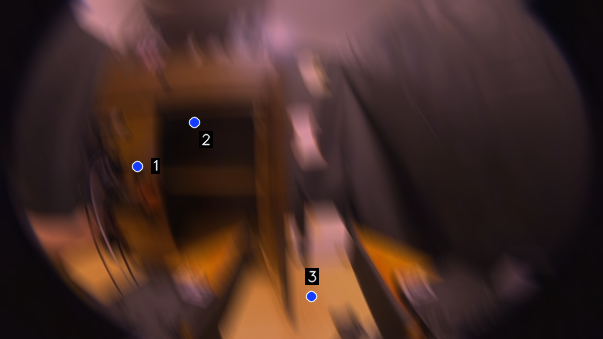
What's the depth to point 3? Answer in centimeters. 45.1 cm
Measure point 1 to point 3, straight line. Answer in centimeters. 63.8 cm
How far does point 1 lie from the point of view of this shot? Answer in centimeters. 38.5 cm
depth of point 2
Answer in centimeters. 73.7 cm
